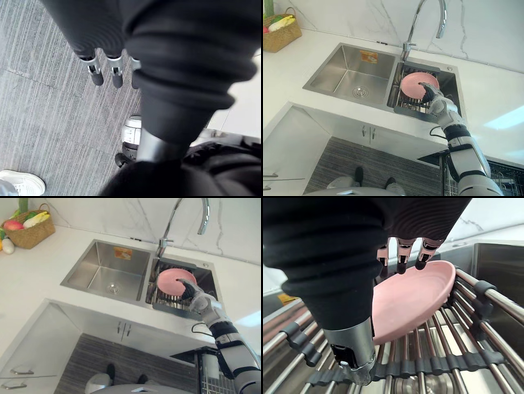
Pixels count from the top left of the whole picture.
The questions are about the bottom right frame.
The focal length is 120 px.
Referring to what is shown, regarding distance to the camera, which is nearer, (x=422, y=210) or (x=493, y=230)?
(x=422, y=210)

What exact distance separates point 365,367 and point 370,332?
20 mm

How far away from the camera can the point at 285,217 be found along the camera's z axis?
3.4 centimetres

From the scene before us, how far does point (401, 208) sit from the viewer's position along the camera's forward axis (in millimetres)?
60

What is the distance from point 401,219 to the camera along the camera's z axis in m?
0.068

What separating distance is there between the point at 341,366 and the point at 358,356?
0.045 ft

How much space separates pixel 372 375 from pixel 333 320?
0.146ft

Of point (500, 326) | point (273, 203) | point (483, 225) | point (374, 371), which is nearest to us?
point (273, 203)

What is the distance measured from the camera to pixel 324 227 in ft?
0.118

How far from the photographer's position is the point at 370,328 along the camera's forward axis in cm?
6.5

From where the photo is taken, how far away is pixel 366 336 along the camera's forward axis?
0.063m

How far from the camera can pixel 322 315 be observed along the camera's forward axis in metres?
0.052

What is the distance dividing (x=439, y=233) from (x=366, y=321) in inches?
2.94

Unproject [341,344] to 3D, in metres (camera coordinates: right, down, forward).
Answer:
(-0.023, 0.021, 0.060)

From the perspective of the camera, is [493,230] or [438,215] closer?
[438,215]

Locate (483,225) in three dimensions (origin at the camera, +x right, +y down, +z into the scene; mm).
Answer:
(273, -220, 354)

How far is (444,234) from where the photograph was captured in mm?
85

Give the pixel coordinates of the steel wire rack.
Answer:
(434, 365)
